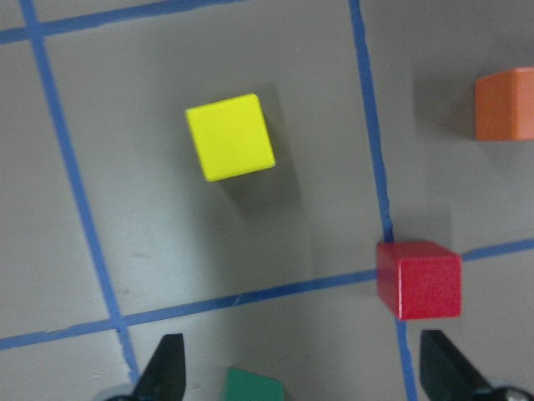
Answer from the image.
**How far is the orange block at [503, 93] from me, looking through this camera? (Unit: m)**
0.276

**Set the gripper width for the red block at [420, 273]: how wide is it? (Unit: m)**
0.064

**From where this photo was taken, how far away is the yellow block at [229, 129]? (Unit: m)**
0.260

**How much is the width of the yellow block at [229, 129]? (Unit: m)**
0.049

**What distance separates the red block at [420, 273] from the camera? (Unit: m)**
0.282

